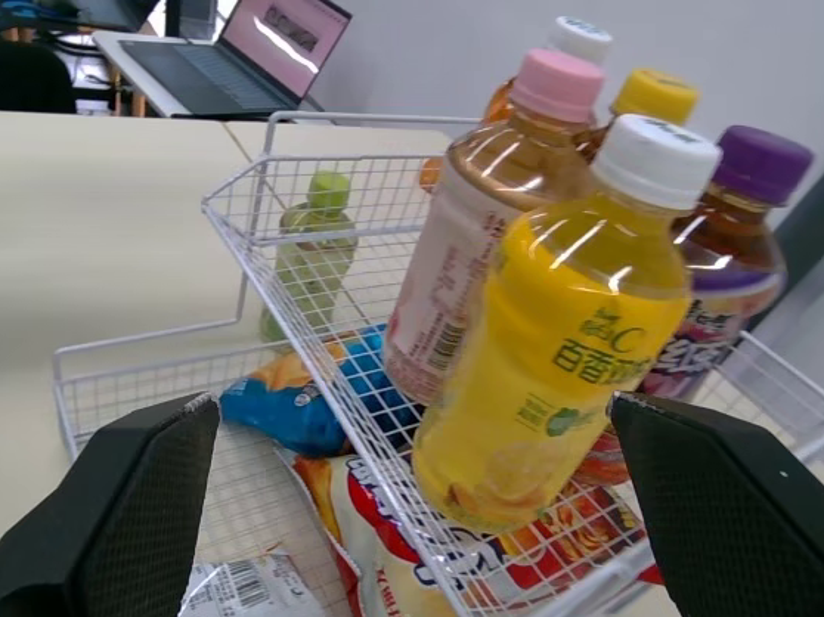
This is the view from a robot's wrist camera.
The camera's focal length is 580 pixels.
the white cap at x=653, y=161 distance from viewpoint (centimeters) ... 15
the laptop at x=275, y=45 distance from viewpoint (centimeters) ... 104
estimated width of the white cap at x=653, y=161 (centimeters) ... 3
